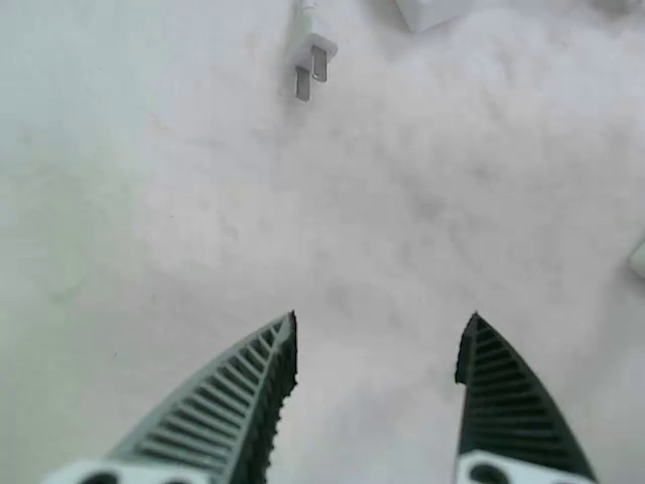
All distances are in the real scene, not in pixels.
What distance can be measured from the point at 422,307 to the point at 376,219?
0.128ft

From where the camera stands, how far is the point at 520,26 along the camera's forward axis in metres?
0.18

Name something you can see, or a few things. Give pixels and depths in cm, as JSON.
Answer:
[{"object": "loose white two-prong plug", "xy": [310, 61], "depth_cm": 17.9}]

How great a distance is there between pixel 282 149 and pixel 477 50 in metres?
0.09

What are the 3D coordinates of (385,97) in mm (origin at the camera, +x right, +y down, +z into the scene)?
(26, -60, 188)

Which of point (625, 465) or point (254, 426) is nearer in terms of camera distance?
point (254, 426)

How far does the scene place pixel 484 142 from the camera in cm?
18.2

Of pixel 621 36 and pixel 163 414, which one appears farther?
pixel 621 36

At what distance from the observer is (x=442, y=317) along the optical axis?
0.577ft

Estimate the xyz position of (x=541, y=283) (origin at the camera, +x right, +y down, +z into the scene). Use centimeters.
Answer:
(8.3, 1.6, 17.3)

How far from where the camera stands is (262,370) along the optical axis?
0.344ft

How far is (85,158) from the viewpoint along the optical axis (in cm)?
20.1

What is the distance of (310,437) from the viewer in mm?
176

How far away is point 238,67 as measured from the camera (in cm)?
19.7

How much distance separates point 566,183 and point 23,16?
25.2cm

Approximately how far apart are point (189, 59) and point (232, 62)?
1.9cm

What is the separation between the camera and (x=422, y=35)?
19.0 cm
